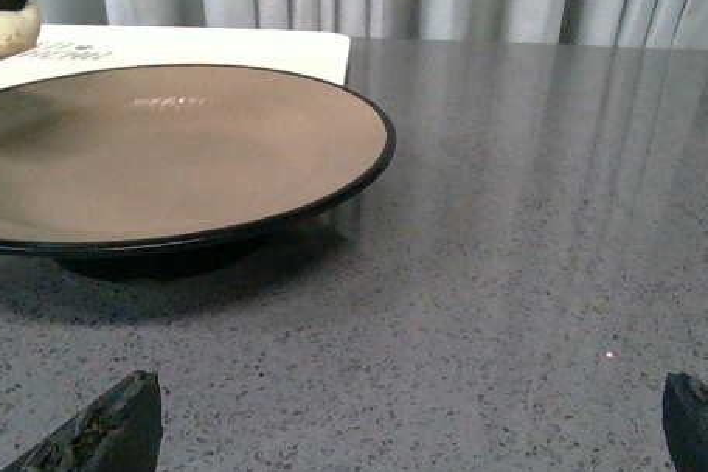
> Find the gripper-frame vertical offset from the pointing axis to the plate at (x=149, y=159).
down by 5.1 cm
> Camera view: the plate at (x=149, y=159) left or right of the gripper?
left
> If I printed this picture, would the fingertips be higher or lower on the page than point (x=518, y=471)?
higher
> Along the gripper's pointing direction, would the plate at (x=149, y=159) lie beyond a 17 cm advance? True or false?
true
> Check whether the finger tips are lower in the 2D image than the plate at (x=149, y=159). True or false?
true
